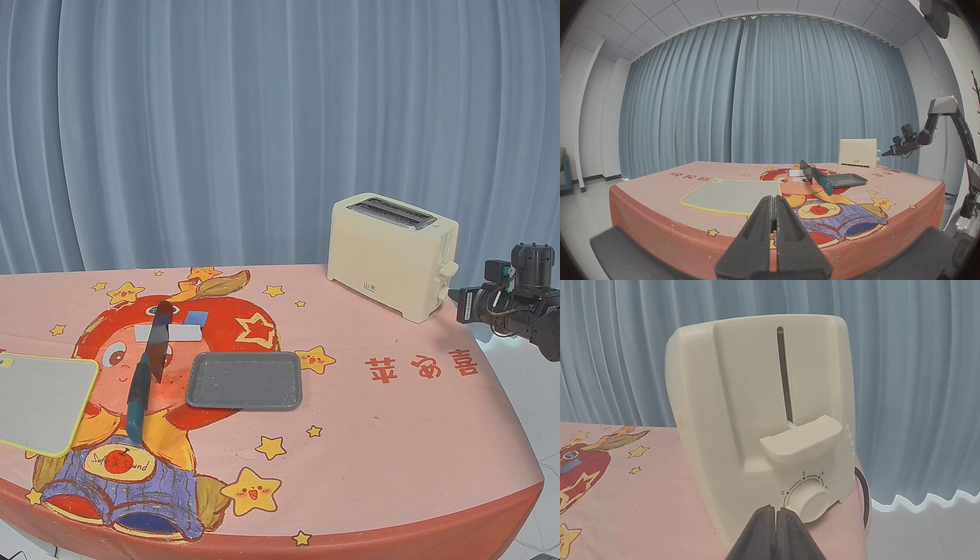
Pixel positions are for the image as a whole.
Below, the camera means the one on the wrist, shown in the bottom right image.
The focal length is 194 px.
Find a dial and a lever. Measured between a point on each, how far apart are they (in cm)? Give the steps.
Dial: pixel (809, 499), depth ≈ 12.0 cm
Lever: pixel (800, 440), depth ≈ 10.7 cm
Offset in the image plane ≈ 4.3 cm
Depth offset = 12.0 - 10.7 = 1.3 cm
Straight-line distance = √(offset in the image plane² + depth offset²) = √(4.3² + 1.3²) = 4.5 cm
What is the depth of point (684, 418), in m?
0.10
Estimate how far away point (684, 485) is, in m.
0.21
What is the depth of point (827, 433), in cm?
11.0
